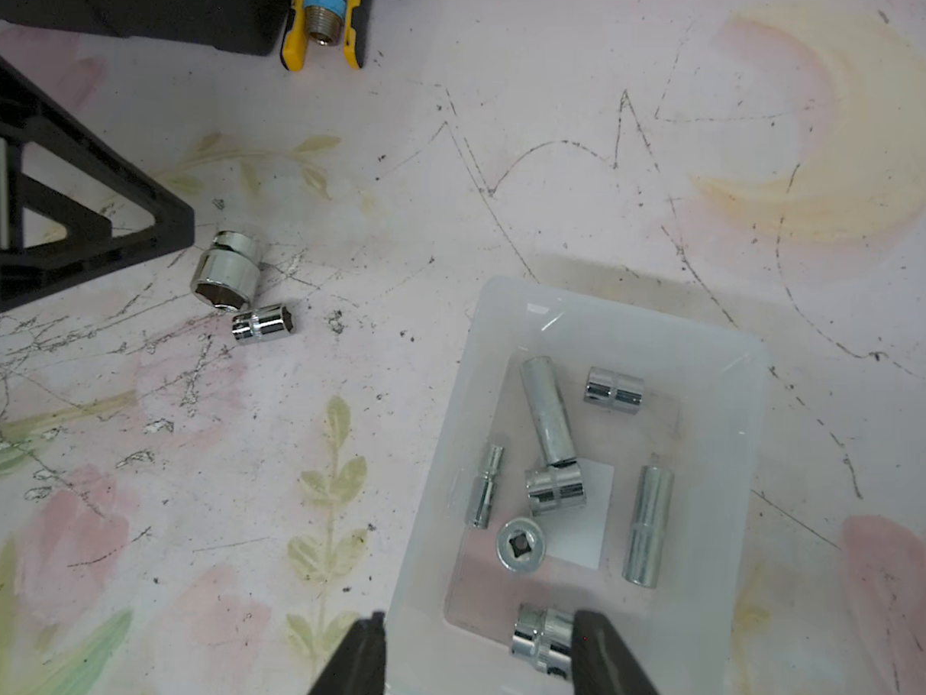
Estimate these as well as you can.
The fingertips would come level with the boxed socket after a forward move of 9.3 centimetres.
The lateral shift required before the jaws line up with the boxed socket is 2.9 centimetres right.
